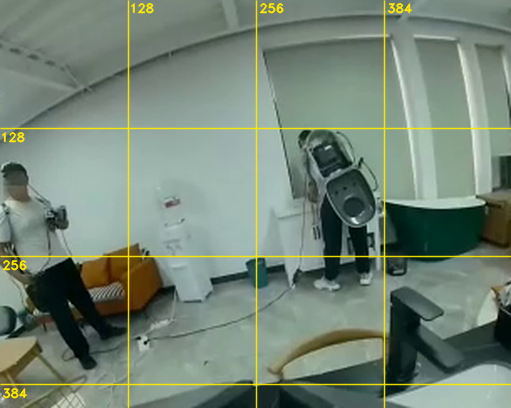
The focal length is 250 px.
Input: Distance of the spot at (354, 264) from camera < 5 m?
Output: yes
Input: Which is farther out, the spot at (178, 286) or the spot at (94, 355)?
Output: spot at (178, 286)
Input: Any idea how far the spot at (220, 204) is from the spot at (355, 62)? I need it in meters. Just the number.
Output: 2.14
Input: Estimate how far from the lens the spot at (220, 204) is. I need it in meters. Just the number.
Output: 2.71
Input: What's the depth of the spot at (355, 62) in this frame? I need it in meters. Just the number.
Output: 2.57
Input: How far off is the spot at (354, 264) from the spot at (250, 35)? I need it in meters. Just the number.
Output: 2.63
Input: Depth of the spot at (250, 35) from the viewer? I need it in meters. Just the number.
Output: 2.50
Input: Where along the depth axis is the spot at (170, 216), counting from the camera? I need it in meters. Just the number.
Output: 2.46
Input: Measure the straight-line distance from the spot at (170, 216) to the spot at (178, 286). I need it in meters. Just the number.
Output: 0.74
